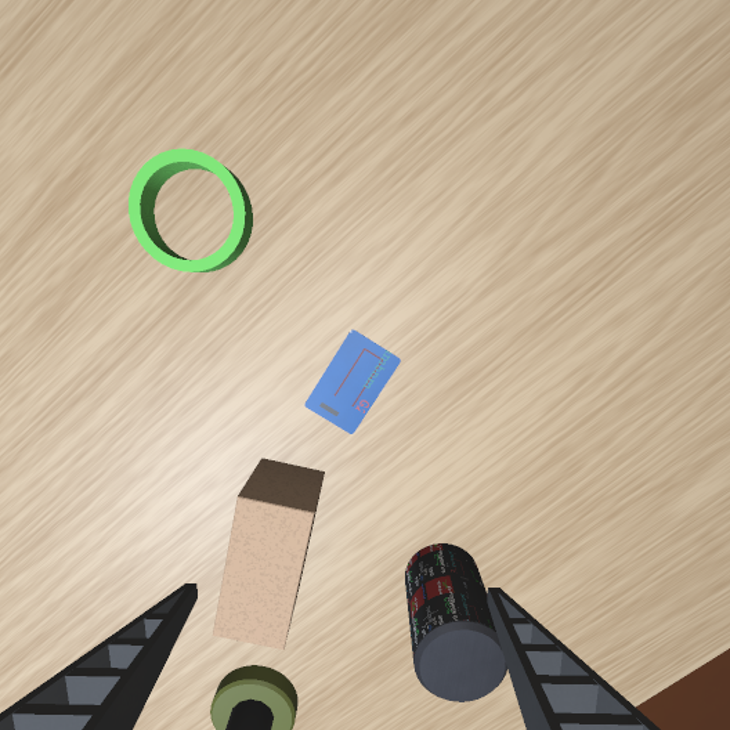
range to the card at pixel [353, 382] - 40.7 centimeters.
the box at pixel [267, 553] distance from lens - 35.5 centimeters.
sensor-to-point [490, 512] distance - 42.9 centimeters.
est. distance the box at pixel [267, 553] to point [220, 4] - 43.9 centimeters.
